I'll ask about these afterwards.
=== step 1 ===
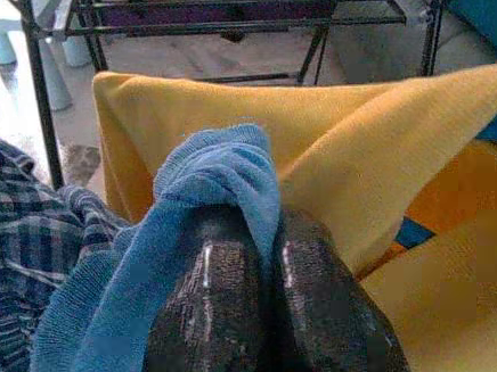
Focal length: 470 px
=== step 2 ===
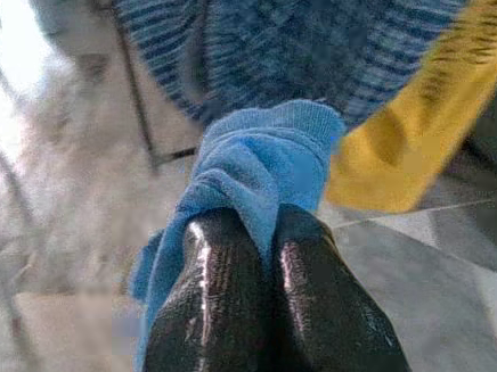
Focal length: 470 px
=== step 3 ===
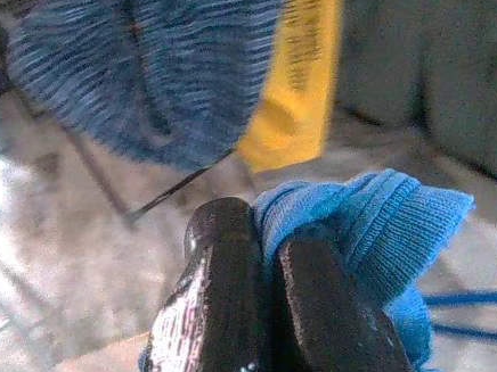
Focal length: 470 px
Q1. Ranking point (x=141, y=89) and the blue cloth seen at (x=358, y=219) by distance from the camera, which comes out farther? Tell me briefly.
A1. Point (x=141, y=89), by depth.

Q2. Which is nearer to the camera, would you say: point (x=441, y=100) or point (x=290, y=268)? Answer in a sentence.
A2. It's point (x=290, y=268).

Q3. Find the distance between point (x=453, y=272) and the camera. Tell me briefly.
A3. Estimated at 98.7 cm.

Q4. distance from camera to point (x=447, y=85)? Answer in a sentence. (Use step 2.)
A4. The camera is 58.0 cm from point (x=447, y=85).

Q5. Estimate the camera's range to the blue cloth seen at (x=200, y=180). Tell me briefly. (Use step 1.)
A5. Roughly 8.3 cm from the viewpoint.

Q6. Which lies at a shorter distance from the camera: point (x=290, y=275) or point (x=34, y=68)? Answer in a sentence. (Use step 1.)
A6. Point (x=290, y=275) is nearer.

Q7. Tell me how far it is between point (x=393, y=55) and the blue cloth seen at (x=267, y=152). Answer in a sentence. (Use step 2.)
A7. The distance is about 42.5 cm.

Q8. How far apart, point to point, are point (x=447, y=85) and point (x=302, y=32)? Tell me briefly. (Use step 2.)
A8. Around 20.4 cm.

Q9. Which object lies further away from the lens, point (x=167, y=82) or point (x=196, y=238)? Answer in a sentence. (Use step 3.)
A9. Point (x=167, y=82) is deeper.

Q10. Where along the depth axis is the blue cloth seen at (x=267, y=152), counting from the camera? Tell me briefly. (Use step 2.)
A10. Estimated at 10.0 cm.

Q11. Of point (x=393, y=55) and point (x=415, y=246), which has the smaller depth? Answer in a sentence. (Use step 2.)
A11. Point (x=393, y=55) sits closer.

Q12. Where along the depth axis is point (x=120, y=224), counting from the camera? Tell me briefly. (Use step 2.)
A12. Roughly 95.3 cm from the viewpoint.

